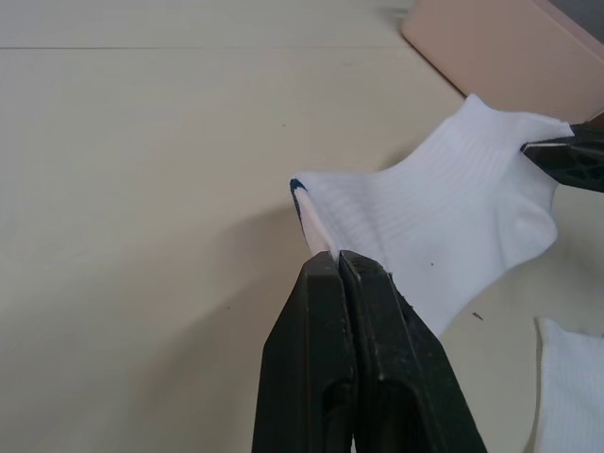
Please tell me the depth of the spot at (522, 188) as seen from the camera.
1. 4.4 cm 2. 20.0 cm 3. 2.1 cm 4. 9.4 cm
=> 2.
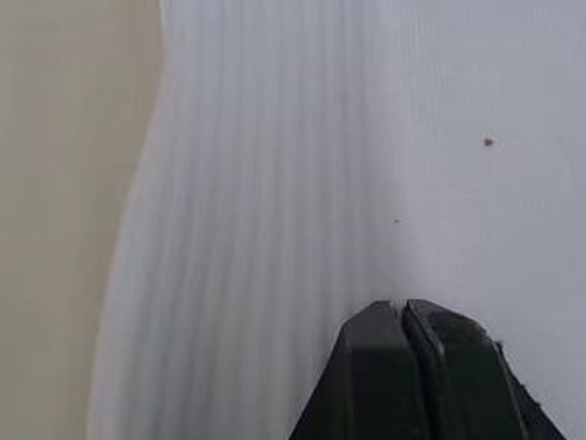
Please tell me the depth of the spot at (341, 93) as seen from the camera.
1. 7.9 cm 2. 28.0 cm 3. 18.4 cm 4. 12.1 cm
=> 4.
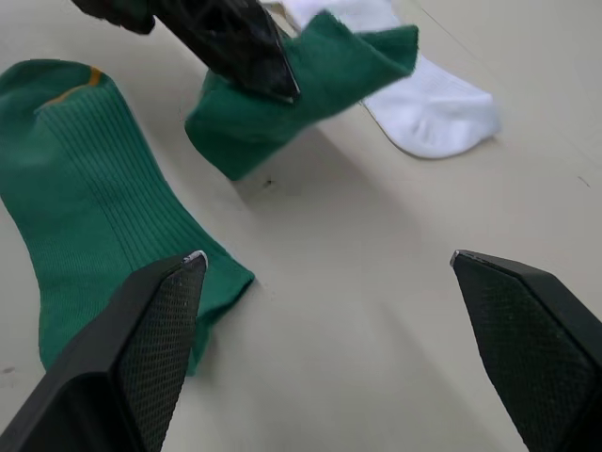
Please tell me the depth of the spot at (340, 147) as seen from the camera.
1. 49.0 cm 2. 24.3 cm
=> 2.
